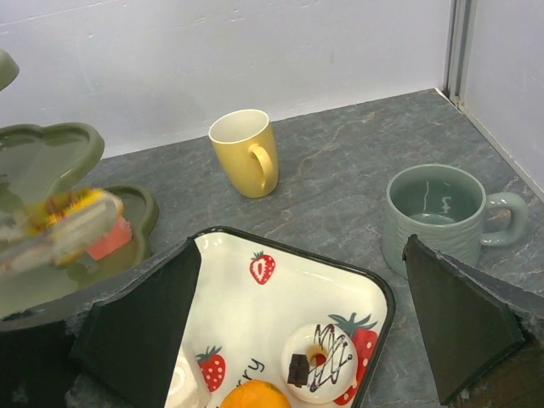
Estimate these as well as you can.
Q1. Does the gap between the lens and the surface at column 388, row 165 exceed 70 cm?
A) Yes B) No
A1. B)

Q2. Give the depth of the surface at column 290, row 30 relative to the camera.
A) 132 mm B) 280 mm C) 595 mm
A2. C)

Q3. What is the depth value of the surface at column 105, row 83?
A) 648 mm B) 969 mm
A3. A)

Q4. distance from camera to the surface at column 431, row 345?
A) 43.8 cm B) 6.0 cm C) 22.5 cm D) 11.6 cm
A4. D)

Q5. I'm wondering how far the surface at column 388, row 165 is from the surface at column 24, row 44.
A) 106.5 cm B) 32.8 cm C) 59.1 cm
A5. C)

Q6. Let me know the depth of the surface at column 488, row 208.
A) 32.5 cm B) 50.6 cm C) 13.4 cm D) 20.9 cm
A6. A)

